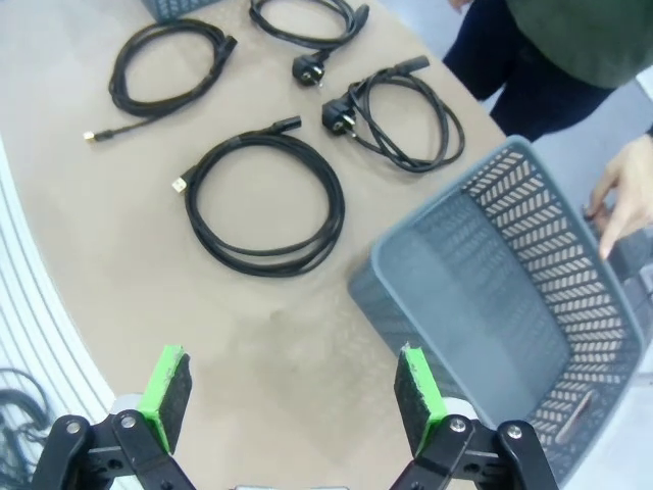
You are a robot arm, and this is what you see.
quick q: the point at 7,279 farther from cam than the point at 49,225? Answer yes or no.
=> yes
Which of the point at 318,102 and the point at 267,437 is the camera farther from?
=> point at 318,102
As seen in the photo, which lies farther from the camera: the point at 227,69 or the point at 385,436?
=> point at 227,69
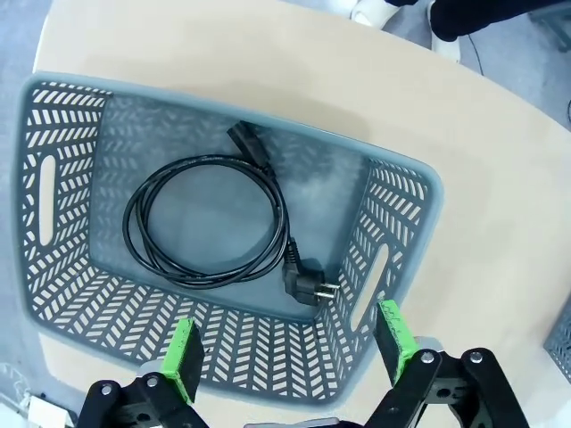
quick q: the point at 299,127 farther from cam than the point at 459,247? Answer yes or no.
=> no
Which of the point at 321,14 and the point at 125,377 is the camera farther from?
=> point at 125,377
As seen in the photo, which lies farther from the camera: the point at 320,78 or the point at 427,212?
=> point at 320,78
